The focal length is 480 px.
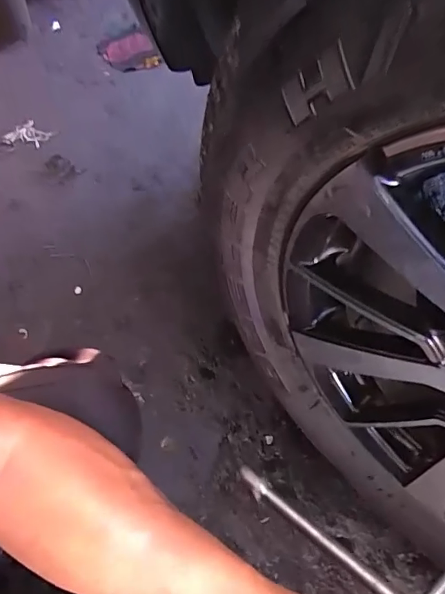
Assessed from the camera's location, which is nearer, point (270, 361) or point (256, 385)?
point (270, 361)

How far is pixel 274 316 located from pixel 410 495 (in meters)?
0.276

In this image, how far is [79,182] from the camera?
111.0 cm

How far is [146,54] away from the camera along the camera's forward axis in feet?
4.237

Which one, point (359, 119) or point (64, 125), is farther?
point (64, 125)

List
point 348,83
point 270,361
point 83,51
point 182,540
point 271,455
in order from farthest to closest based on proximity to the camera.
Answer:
point 83,51
point 271,455
point 270,361
point 182,540
point 348,83

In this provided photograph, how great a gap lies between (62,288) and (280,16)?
2.505 ft

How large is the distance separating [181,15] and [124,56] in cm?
99.8

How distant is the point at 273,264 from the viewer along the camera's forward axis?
1.571 feet

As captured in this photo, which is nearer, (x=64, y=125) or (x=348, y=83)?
(x=348, y=83)

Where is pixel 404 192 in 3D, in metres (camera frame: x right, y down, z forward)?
(0.122, -0.069, 0.343)

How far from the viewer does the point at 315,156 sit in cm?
34.5

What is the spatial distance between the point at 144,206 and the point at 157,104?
29.4 cm

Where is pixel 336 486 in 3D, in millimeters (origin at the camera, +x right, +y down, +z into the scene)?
(188, 316, 781)

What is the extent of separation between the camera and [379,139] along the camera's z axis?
12.24 inches

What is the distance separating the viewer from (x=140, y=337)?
88.4 cm

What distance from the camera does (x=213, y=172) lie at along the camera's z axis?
1.452ft

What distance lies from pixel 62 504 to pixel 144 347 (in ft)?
1.874

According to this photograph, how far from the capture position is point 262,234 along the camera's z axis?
0.451 m

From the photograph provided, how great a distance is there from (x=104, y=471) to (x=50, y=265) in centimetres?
73.0

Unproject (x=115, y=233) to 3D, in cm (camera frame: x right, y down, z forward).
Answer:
(-22.4, -12.8, 99.6)

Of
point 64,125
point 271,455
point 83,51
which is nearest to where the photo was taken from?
point 271,455

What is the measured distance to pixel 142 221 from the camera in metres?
1.011
